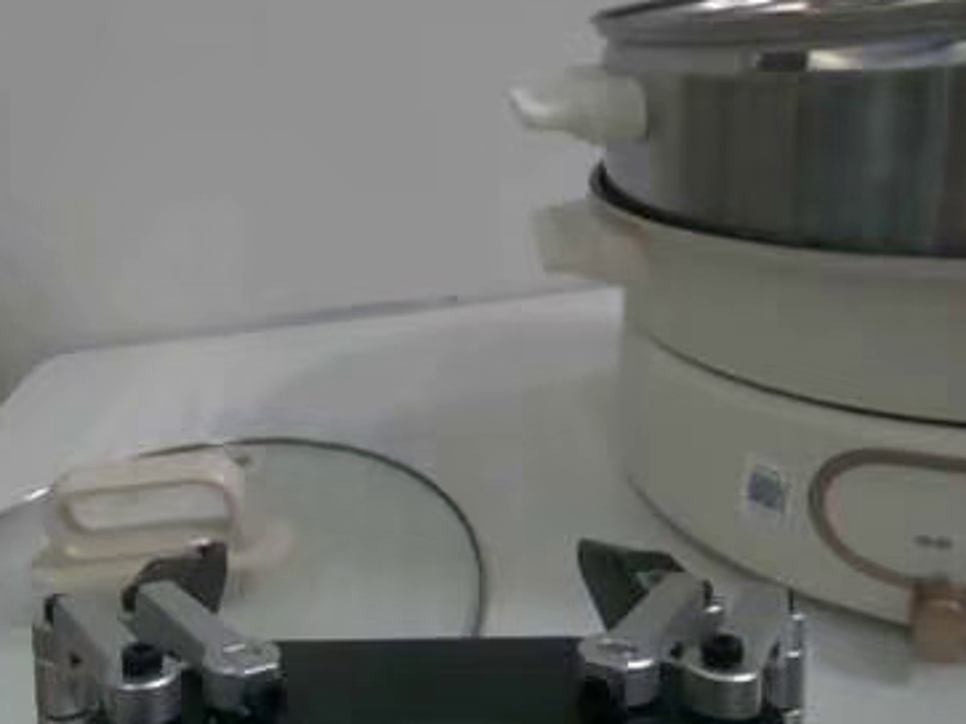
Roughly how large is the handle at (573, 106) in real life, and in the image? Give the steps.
Actual size ≈ 5.2 cm
Endpoints: (512, 106), (645, 106)
Size in the image = 645 − 512 = 133 px
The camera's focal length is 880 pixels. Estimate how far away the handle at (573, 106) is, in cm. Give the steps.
Distance = focal length × actual size / size in the image = 880 × 5.2 / 133 = 34.4 cm
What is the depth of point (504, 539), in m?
0.41
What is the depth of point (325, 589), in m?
0.39
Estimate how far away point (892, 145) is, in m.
0.25
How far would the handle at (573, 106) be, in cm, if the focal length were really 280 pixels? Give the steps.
Distance = focal length × actual size / size in the image = 280 × 5.2 / 133 = 10.9 cm
